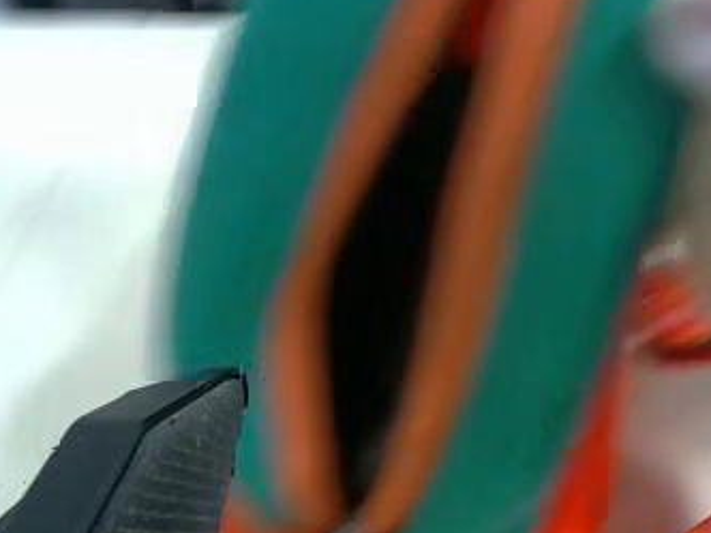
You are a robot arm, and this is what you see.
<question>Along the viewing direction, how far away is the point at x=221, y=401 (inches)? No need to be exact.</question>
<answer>4 inches</answer>
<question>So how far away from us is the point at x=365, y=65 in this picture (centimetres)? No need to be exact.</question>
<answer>13 centimetres</answer>
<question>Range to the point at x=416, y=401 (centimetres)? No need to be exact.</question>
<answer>14 centimetres</answer>
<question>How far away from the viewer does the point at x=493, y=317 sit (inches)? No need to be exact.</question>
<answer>5 inches</answer>
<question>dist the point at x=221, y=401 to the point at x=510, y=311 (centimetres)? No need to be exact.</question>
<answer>5 centimetres</answer>
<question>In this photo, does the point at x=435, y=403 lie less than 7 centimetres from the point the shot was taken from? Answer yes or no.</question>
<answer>no</answer>
